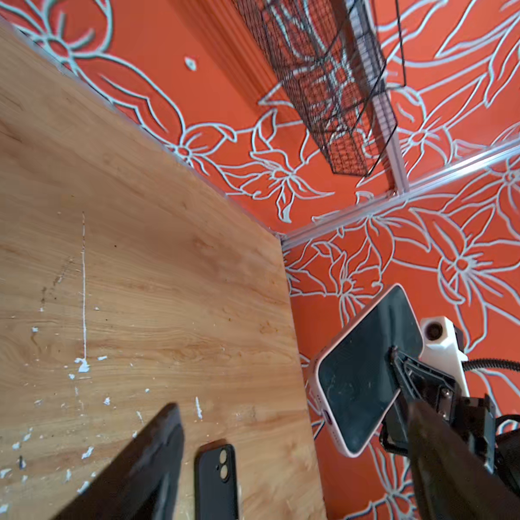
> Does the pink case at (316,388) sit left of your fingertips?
no
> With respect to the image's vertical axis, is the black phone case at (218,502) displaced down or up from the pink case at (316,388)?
down
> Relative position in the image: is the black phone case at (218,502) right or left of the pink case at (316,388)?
left
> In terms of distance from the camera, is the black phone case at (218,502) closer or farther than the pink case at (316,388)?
farther
